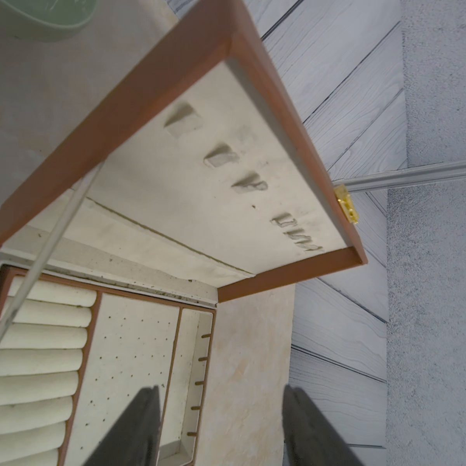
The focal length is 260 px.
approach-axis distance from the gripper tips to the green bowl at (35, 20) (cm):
14
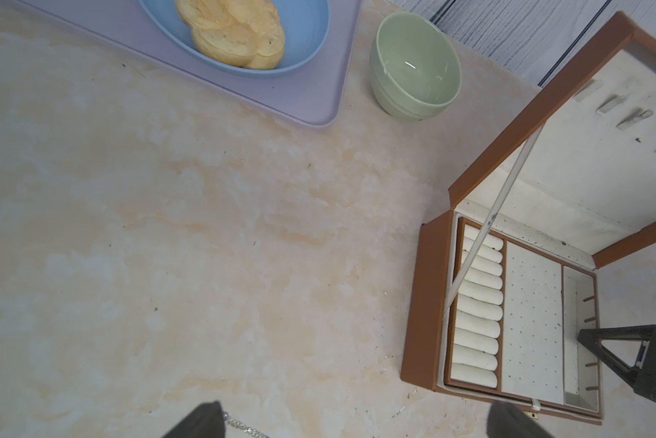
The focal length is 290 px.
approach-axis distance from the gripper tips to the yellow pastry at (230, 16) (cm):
28
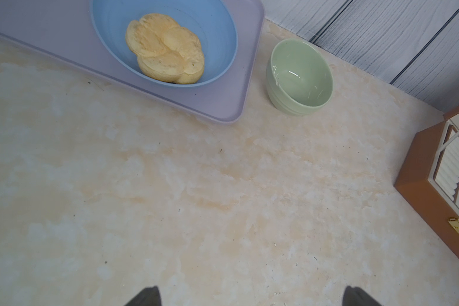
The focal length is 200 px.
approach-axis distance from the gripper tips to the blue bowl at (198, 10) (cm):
34
